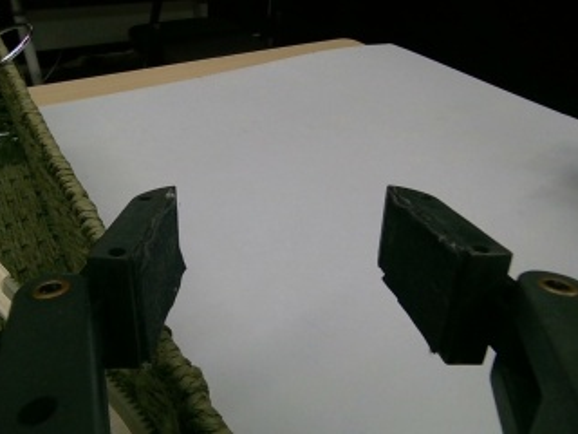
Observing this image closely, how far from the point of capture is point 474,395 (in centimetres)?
23.0

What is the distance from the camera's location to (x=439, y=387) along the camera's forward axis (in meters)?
0.230

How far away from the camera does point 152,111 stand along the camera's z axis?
0.416 metres

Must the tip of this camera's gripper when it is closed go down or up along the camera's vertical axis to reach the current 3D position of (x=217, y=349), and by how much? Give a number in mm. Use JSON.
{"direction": "down", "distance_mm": 74}

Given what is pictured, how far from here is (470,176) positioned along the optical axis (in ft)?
1.358

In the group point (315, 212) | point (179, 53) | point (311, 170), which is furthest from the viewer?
point (179, 53)

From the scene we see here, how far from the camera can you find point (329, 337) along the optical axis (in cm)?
24.2

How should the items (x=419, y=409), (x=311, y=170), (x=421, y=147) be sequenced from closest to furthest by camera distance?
(x=419, y=409) < (x=311, y=170) < (x=421, y=147)

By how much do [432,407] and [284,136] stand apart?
0.935 feet

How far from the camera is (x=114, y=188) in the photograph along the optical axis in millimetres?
312

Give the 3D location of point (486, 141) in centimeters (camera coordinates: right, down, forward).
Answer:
(23.1, -8.8, 47.8)

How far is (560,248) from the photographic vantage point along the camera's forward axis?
0.346 metres

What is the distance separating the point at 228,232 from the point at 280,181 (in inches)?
3.23

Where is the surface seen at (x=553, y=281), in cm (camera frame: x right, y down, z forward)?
(5.0, 1.2, 7.8)

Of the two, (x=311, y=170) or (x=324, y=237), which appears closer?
(x=324, y=237)

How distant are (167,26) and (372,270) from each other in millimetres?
1155

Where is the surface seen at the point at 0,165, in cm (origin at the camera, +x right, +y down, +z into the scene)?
(-24.1, -4.3, 30.8)

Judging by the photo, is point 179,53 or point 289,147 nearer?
point 289,147

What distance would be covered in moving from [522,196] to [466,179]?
2.09 inches

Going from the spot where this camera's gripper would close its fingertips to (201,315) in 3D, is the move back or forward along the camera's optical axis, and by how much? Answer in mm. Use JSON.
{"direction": "forward", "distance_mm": 126}

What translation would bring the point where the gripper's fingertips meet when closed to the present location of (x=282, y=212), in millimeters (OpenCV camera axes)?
(-6, -6, 212)

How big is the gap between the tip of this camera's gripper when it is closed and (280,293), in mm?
157

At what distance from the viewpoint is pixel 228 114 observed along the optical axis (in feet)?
1.425

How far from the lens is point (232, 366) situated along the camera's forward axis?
0.217 m

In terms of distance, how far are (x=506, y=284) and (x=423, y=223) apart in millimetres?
20

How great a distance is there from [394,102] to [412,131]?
0.078 metres
